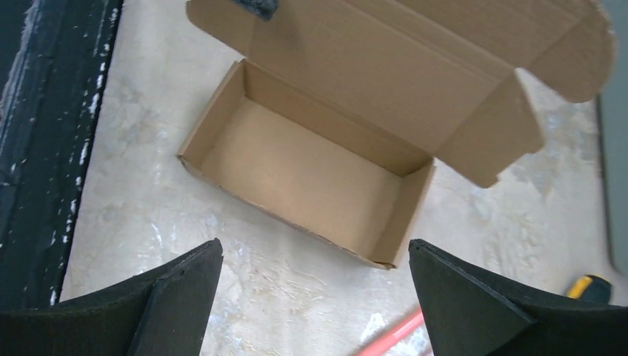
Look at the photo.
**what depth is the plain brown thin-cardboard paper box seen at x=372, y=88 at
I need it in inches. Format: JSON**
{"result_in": 9.3}

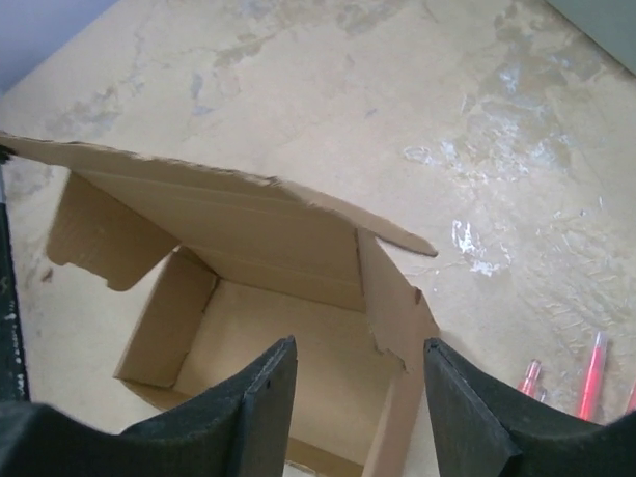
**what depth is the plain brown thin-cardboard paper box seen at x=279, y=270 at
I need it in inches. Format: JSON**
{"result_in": 10.6}

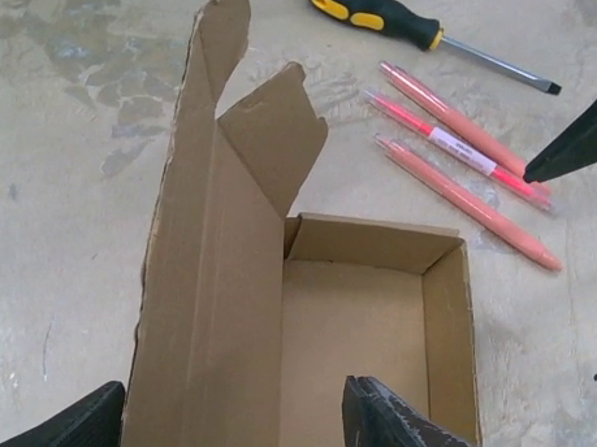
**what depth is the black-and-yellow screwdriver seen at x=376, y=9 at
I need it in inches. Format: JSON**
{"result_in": 15.1}

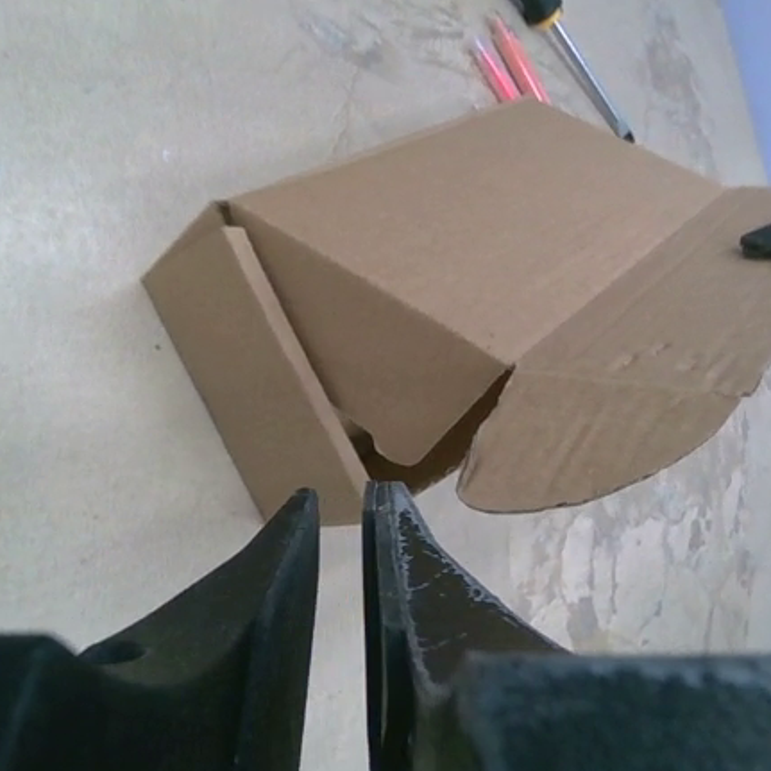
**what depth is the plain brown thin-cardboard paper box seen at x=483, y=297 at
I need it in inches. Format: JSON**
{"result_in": 7.8}

